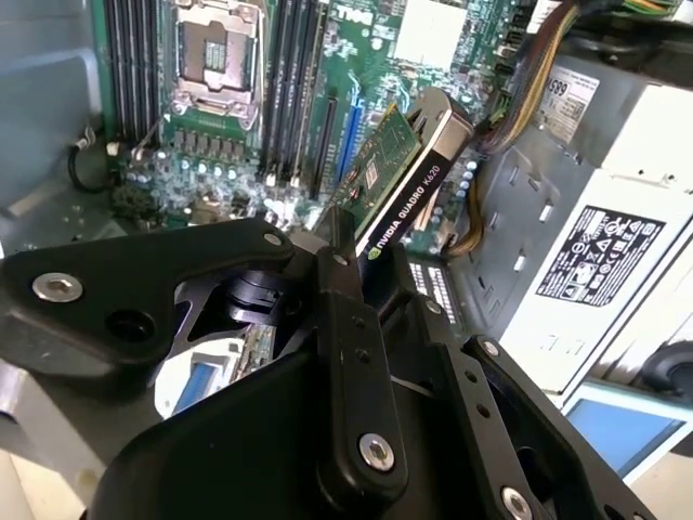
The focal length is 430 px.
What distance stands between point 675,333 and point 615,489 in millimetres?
551

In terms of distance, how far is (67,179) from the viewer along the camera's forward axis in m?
0.33

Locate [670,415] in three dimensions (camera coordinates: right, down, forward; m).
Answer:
(0.384, 0.184, 0.500)

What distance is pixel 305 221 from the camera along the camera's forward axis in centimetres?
40.9

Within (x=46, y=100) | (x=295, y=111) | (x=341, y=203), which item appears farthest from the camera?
(x=295, y=111)

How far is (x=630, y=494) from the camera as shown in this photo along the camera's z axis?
3.18 inches

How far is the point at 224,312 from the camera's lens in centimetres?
10.4

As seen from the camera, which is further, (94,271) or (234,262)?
(234,262)

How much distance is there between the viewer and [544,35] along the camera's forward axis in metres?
0.26

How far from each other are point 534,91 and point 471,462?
261 mm

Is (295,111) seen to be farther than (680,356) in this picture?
No

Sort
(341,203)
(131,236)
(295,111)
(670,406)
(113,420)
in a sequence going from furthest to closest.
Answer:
(670,406) → (295,111) → (341,203) → (131,236) → (113,420)

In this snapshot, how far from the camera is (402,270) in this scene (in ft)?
0.44

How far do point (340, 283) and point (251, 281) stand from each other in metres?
0.02

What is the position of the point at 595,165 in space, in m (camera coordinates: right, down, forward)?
(0.137, -0.051, 0.232)

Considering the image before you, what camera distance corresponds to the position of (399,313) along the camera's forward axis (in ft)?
0.41

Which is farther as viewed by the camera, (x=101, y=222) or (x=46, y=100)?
(x=101, y=222)

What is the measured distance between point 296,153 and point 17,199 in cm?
20.1

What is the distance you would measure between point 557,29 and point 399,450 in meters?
0.28

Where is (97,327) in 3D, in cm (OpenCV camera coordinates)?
(-3.7, 1.0, 6.3)

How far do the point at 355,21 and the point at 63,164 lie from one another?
9.70 inches

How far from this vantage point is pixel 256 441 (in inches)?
2.51

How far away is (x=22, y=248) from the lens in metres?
0.27
